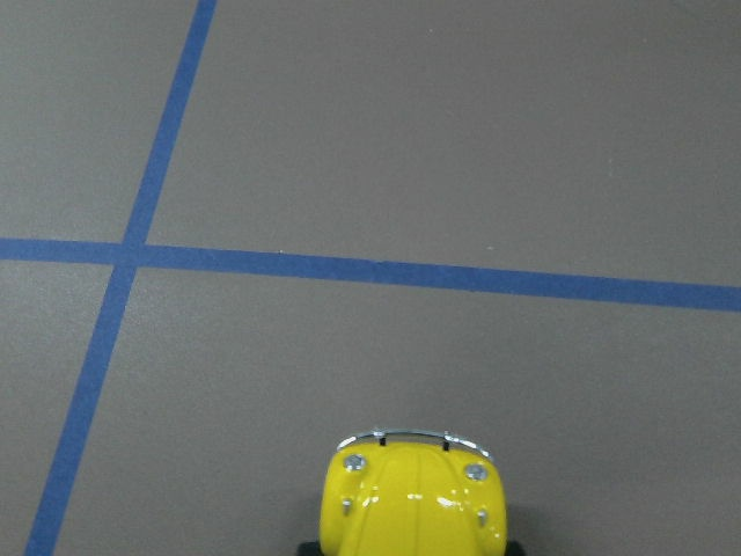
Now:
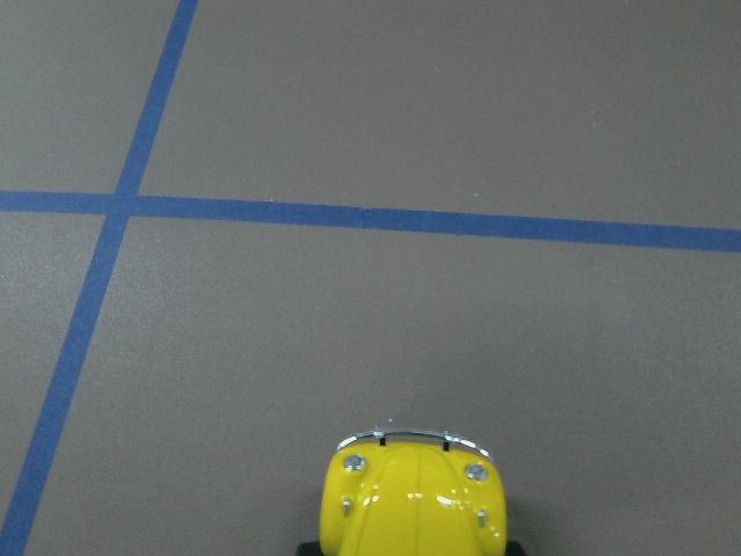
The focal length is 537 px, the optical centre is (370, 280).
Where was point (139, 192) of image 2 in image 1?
[147, 242]
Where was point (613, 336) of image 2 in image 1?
[630, 401]
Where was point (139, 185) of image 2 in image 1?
[147, 234]
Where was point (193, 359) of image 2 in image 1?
[203, 421]
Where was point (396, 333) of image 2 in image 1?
[409, 395]
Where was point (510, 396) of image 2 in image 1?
[525, 464]
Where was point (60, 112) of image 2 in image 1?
[66, 155]
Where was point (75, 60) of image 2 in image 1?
[81, 99]
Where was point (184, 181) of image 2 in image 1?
[193, 230]
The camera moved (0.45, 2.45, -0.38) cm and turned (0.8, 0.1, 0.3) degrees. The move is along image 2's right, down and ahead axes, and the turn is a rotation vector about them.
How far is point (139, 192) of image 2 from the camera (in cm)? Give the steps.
Same point in image 1: (147, 242)
Lens distortion: small
Corrected for the turn = (147, 242) rotated by (-0.8, -0.1, -0.3) degrees = (146, 251)
Shift in y = 251 - 192 = 59 px
Pixels from centre = 251 - 280 = -29 px
Depth = (focal length × move down - pixels from centre × move ahead) / shift = (537 × 2.45 - (-29) × (-0.38)) / 59 = (1315.65 - 11.02) / 59 = 1304.63 / 59 = 22.1 cm
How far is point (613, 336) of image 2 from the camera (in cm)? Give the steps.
Same point in image 1: (630, 401)
Lens distortion: small
Corrected for the turn = (630, 401) rotated by (-0.8, -0.1, -0.3) degrees = (630, 407)
Shift in y = 407 - 336 = 71 px
Pixels from centre = 407 - 280 = 127 px
Depth = (focal length × move down - pixels from centre × move ahead) / shift = (537 × 2.45 - 127 × (-0.38)) / 71 = (1315.65 - (-48.26)) / 71 = 1363.91 / 71 = 19.2 cm
